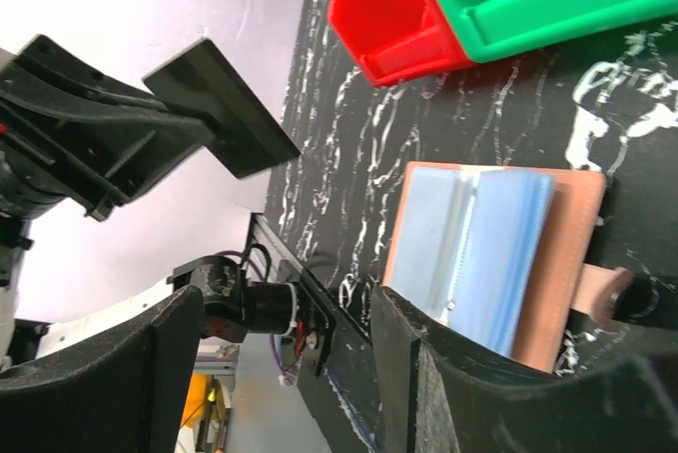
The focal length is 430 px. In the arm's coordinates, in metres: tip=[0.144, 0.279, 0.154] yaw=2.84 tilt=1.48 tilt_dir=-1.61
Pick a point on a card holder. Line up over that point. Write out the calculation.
Card holder: at (468, 229)
Going straight down, the gripper lands at: (579, 324)
Gap right in the picture ~ -0.042 m
Gap up in the picture ~ 0.065 m
Picture right, in the arm's axes = (cos(yaw), sin(yaw)) = (cos(2.84), sin(2.84)) = (-0.955, 0.297)
Picture up, in the arm's axes = (-sin(yaw), cos(yaw)) = (-0.297, -0.955)
Move = gap right * picture right + gap up * picture up = -0.042 * (-0.955, 0.297) + 0.065 * (-0.297, -0.955) = (0.021, -0.075) m
Target = tip + move = (0.144, 0.279) + (0.021, -0.075) = (0.165, 0.204) m
Distance to move = sqrt(0.021**2 + (-0.075)**2) = 0.078 m
Lined up already (within 0.02 m)? 0.078 >= 0.02, so no
